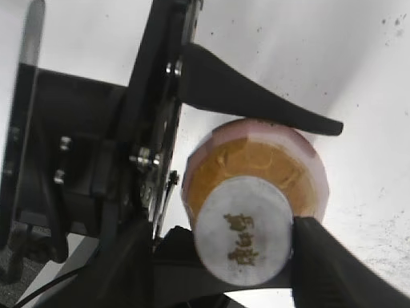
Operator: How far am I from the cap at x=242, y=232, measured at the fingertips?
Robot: about 0.5 inches
